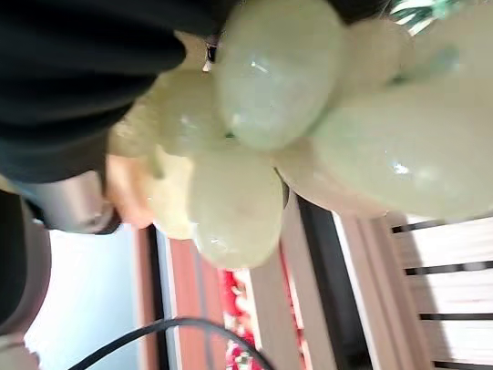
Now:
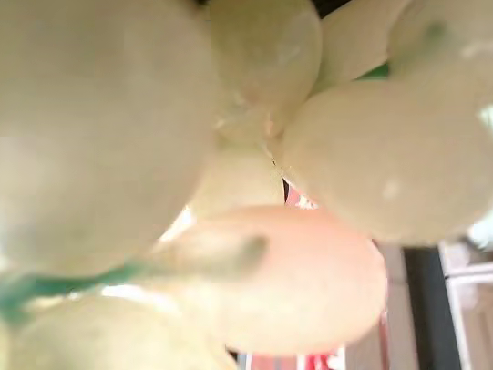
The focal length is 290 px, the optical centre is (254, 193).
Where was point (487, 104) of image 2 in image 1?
moved
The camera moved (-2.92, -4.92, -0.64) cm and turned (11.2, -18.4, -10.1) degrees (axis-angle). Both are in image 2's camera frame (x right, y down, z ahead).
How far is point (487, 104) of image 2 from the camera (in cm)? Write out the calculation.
Match in image 1: it moved, so can't triangulate
Depth: about 6.3 cm
